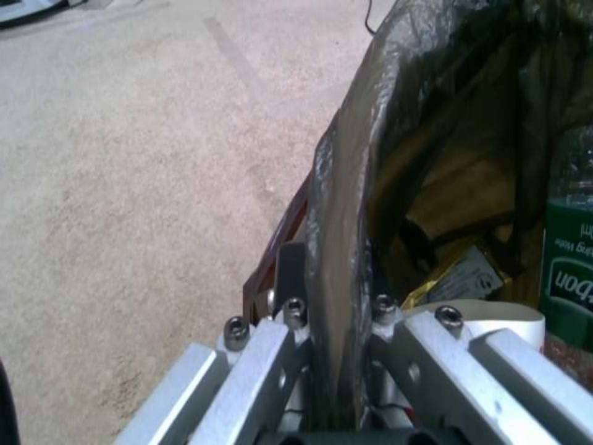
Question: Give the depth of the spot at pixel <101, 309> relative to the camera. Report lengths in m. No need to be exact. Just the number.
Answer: 0.42

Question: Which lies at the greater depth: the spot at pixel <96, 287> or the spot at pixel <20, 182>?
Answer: spot at pixel <20, 182>

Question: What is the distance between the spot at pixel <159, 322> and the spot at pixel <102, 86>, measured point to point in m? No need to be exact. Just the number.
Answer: 0.58

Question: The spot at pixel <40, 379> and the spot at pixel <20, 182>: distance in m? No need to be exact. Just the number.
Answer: 0.34

